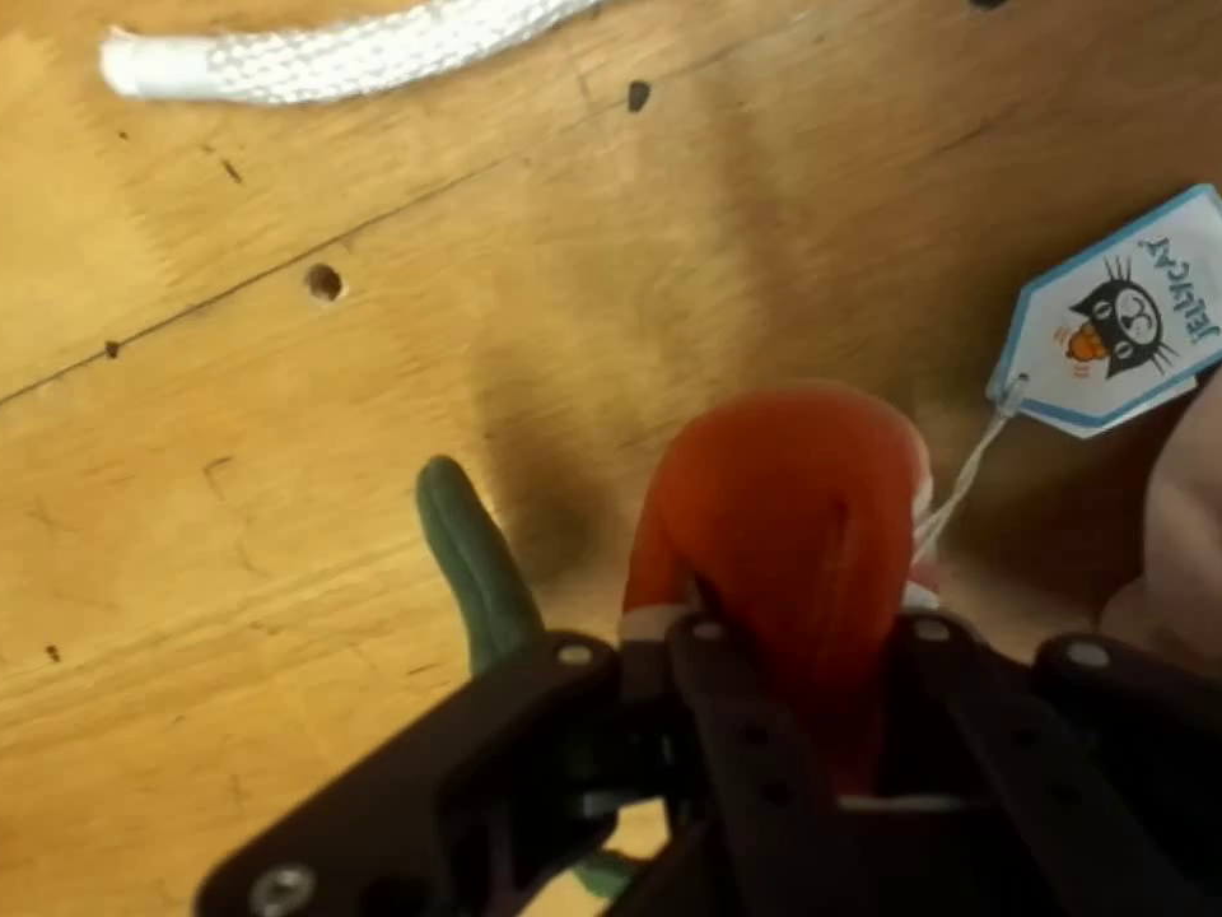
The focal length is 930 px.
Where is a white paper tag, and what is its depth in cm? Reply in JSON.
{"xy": [1139, 313], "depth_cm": 18.6}
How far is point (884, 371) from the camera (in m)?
0.205
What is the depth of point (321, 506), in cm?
25.6
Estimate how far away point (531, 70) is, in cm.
20.0
